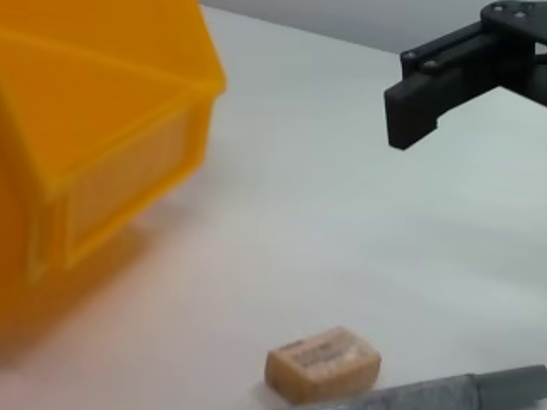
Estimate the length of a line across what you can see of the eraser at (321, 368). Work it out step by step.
True size ~ 3.5 cm
Edge pixels: (271, 385), (375, 351)
Size in the image = sqrt((375 - 271)**2 + (385 - 351)**2) = 109 px
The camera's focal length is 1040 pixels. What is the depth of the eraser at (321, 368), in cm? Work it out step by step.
Distance = focal length * true size / size in the image = 1040 * 3.5 / 109 = 33.4 cm
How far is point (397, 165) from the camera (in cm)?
54.9
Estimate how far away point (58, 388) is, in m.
0.31
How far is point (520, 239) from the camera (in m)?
0.49
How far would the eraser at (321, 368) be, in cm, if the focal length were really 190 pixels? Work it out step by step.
Distance = focal length * true size / size in the image = 190 * 3.5 / 109 = 6.1 cm
